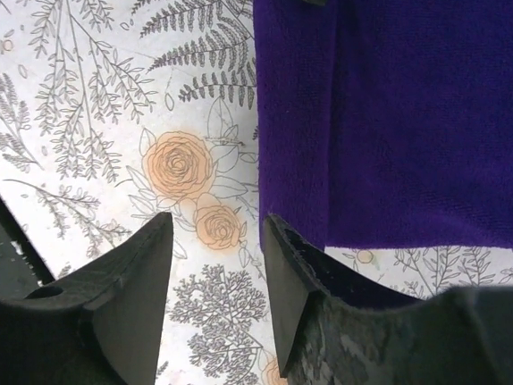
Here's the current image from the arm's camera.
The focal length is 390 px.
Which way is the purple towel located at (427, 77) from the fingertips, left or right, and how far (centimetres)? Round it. 9 cm to the right
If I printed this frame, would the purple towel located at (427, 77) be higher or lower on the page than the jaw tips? higher
